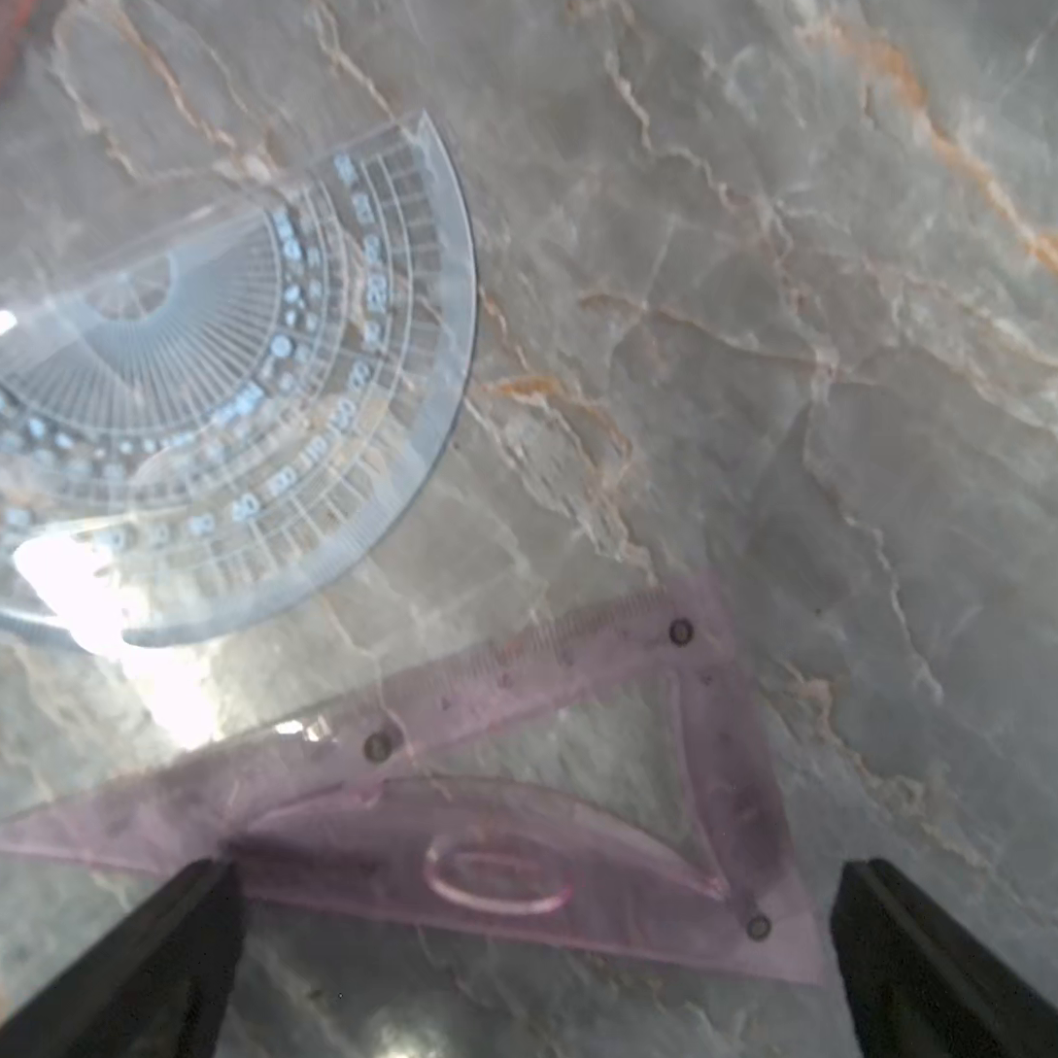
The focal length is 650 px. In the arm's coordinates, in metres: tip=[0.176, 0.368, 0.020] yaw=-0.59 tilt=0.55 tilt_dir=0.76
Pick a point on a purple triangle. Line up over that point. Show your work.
Purple triangle: pixel (504, 771)
Going straight down, the gripper lands at: (526, 873)
Error right in the image ≈ -0.003 m
Error up in the image ≈ 0.015 m
Image right, in the arm's axes = (cos(yaw), sin(yaw)) = (cos(-0.59), sin(-0.59)) = (0.831, -0.556)
Image up, in the arm's axes = (-sin(yaw), cos(yaw)) = (0.556, 0.831)
Move = error right × image right + error up × image up = -0.003 × (0.831, -0.556) + 0.015 × (0.556, 0.831) = (0.006, 0.014) m
New position = tip + move = (0.176, 0.368) + (0.006, 0.014) = (0.182, 0.382) m
Length of the move = √(0.006² + 0.014²) = 0.015 m
Lined up before the move (within 0.02 m)? 0.015 < 0.02, so yes
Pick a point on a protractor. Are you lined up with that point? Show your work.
Protractor: pixel (140, 397)
Going straight down, the gripper lands at: (526, 873)
Error right in the image ≈ -0.061 m
Error up in the image ≈ 0.069 m
Image right, in the arm's axes = (cos(yaw), sin(yaw)) = (cos(-0.59), sin(-0.59)) = (0.831, -0.556)
Image up, in the arm's axes = (-sin(yaw), cos(yaw)) = (0.556, 0.831)
Move = error right × image right + error up × image up = -0.061 × (0.831, -0.556) + 0.069 × (0.556, 0.831) = (-0.012, 0.091) m
New position = tip + move = (0.176, 0.368) + (-0.012, 0.091) = (0.164, 0.459) m
Length of the move = √((-0.012)² + 0.091²) = 0.092 m
Lined up (within 0.02 m)? 0.092 ≥ 0.02, so no
